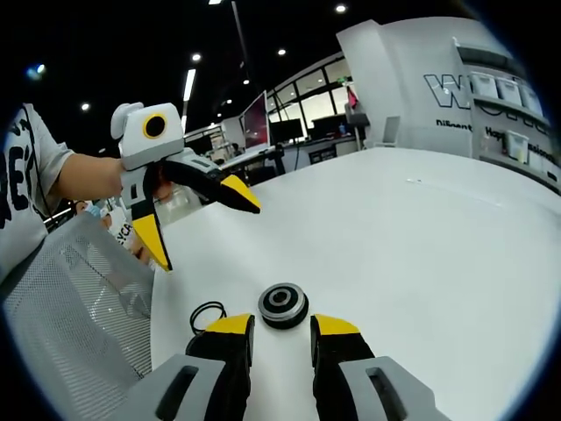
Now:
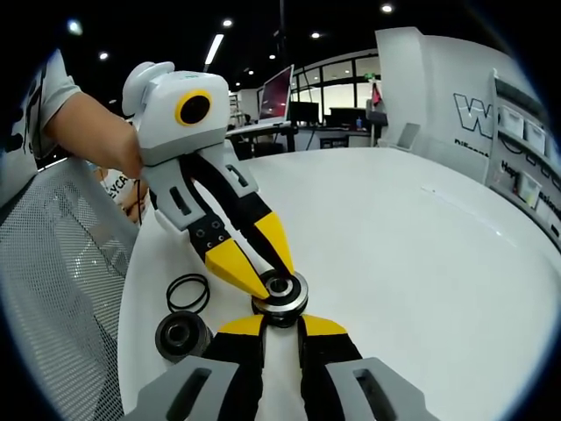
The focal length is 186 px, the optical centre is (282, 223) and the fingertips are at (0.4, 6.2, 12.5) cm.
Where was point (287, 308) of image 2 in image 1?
[290, 314]
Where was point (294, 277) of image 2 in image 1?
[291, 288]
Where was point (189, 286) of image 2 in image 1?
[209, 312]
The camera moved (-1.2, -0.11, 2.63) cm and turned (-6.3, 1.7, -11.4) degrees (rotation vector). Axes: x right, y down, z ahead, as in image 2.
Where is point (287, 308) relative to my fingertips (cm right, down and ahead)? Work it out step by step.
Same point in image 1: (290, 314)
Lens distortion: too large to triangulate
Depth by eye ≈ 11.5 cm
Right of the camera ≈ 0.3 cm
Down from the camera ≈ 5.7 cm
Offset = (right, down, depth) − fingertips = (0.3, 5.7, 11.5) − (0.4, 6.2, 12.5) = (-0.1, -0.5, -1.0) cm
Is that point where the fingertips would close? yes
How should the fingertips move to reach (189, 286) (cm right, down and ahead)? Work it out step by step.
Same point in image 1: (209, 312)
Lens distortion: too large to triangulate
Depth by eye ≈ 15.2 cm
Right of the camera ≈ -8.6 cm
Down from the camera ≈ 5.9 cm
Offset = (right, down, depth) − fingertips = (-8.6, 5.9, 15.2) − (0.4, 6.2, 12.5) = (-9.0, -0.3, 2.7) cm
Is that point where the fingertips would close? no
